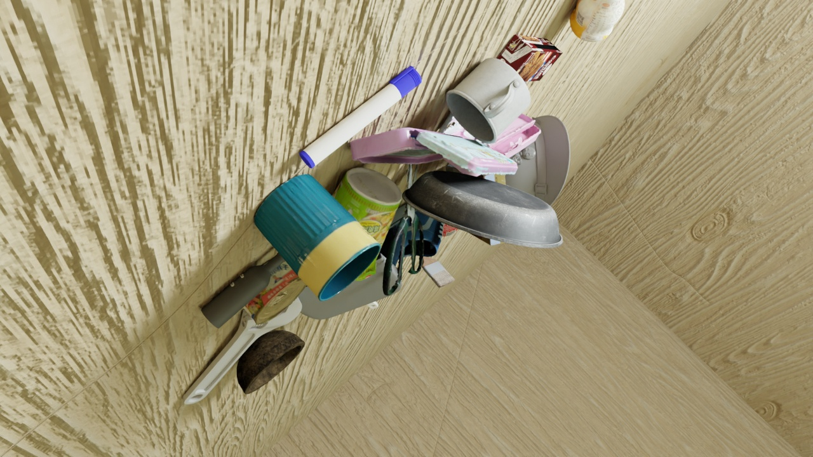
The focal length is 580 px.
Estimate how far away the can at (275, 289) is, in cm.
73.4
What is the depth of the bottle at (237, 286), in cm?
67.5
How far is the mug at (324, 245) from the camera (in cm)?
60.4
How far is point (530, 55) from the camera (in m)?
0.785
